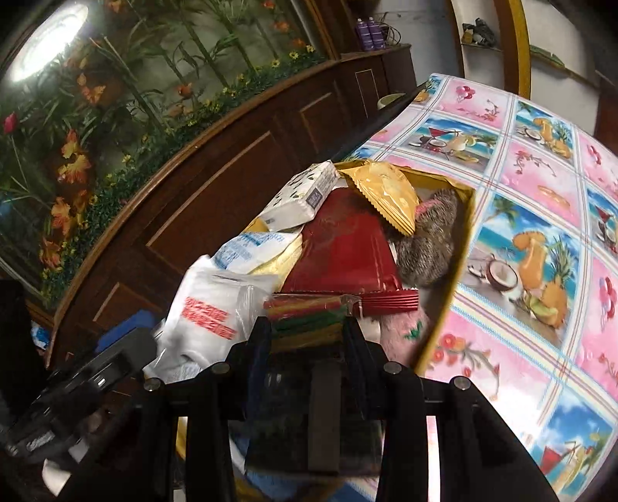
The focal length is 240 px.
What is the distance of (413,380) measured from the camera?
6.8 cm

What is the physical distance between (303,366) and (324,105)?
121.4 centimetres

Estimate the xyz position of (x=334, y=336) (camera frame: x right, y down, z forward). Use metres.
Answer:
(0.014, 0.036, 0.111)

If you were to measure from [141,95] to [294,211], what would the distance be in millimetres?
864

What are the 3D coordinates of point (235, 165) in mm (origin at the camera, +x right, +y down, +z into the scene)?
(-279, -379, 861)

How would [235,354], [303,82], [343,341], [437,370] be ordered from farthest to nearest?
[303,82] → [437,370] → [343,341] → [235,354]

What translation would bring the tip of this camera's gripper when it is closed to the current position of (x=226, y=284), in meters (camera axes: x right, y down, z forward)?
(-0.054, -0.021, 0.020)

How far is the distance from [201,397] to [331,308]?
0.240 ft

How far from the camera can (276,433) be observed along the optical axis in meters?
0.100

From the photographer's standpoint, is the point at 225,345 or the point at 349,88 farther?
the point at 349,88

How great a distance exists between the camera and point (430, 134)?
27.8 cm

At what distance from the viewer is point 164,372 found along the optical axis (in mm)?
140

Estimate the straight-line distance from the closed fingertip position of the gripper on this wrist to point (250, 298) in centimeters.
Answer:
3.8

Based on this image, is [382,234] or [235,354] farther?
[382,234]

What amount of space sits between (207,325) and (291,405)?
2.68 inches

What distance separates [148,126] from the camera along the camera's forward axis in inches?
24.15

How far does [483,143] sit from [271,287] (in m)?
0.340

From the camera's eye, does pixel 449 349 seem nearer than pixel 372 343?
No

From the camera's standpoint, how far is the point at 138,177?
2.154ft

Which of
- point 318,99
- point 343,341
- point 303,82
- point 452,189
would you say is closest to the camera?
point 343,341

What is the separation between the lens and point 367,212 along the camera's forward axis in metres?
0.166

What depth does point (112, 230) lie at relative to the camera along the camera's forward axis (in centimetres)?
61.4

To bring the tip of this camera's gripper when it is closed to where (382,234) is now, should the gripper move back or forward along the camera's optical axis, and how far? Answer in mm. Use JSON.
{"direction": "forward", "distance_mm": 22}

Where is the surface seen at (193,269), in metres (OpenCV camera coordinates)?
(-0.085, 0.006, 0.165)

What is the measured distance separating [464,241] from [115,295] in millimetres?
1048

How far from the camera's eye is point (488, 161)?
216mm

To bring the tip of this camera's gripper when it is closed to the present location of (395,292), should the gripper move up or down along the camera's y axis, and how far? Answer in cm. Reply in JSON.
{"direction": "up", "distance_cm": 2.0}
